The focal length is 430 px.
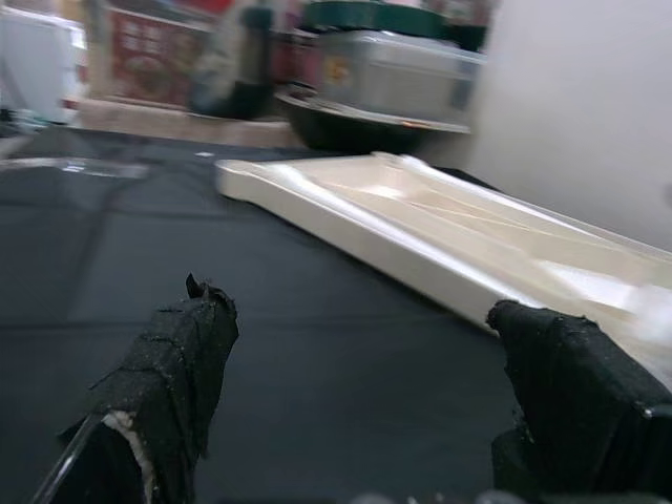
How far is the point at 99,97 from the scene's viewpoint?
0.932 metres

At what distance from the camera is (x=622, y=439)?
0.215 feet

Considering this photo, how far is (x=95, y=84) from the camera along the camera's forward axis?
92.6cm

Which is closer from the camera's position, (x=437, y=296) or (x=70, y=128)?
(x=437, y=296)

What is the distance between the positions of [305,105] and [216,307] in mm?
793

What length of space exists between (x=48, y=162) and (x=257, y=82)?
24.30 inches

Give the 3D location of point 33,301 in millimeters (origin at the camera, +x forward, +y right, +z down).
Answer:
(285, -206, 32)

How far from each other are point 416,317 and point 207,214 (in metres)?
0.252

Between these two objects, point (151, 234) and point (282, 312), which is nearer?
point (282, 312)

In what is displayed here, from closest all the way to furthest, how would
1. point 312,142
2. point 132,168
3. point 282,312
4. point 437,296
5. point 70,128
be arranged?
point 282,312, point 437,296, point 132,168, point 70,128, point 312,142

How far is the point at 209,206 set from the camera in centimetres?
48.5

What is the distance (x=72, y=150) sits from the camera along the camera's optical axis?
1.896 feet

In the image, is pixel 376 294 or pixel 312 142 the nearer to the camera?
pixel 376 294

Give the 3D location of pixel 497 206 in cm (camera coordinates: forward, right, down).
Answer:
(56.3, 20.6, -6.2)

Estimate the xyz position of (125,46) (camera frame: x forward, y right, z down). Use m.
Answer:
(0.908, -0.461, -0.443)

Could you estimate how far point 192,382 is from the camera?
7.7cm

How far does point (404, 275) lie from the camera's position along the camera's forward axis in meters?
0.392

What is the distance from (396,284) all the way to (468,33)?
686 mm

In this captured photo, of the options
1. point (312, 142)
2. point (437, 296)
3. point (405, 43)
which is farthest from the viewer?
point (312, 142)

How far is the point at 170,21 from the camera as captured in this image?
914mm

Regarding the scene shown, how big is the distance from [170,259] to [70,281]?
0.076 m

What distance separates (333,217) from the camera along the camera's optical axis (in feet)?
1.437

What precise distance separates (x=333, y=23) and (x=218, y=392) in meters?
0.857
